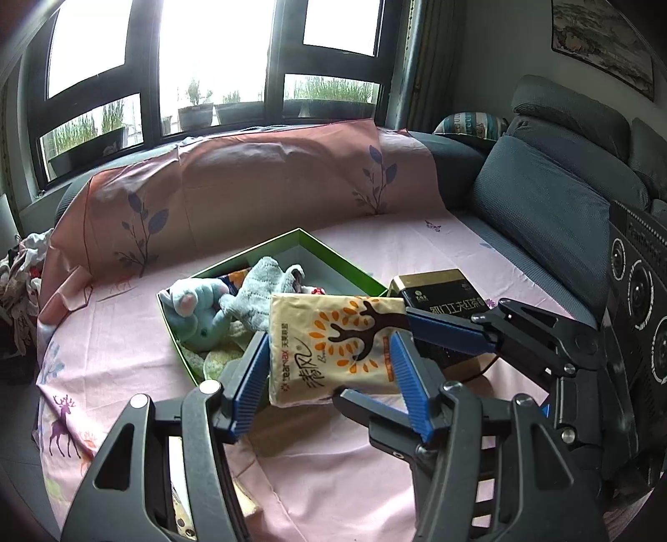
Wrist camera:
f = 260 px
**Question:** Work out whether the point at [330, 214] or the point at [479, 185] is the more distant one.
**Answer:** The point at [479, 185].

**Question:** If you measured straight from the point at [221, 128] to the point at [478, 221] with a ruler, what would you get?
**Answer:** 1.203 meters.

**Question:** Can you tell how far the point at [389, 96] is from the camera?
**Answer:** 1.235 meters.

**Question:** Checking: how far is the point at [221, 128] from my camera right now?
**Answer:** 1.017 meters.

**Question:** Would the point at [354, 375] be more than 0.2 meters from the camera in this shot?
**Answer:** No.

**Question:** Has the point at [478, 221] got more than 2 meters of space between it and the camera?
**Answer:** No.

